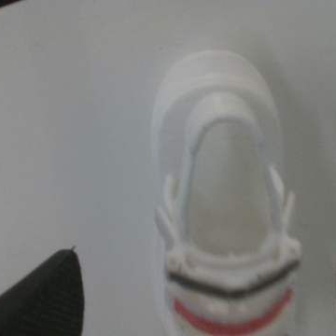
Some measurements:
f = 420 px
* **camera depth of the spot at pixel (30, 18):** 16.4 centimeters.
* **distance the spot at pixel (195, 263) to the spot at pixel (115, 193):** 4.4 centimeters.
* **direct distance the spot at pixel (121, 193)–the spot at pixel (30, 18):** 7.6 centimeters.
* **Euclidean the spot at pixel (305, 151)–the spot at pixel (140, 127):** 7.0 centimeters.
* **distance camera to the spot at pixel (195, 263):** 17.3 centimeters.
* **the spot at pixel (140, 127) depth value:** 17.4 centimeters.
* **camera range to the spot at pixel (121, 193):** 18.0 centimeters.
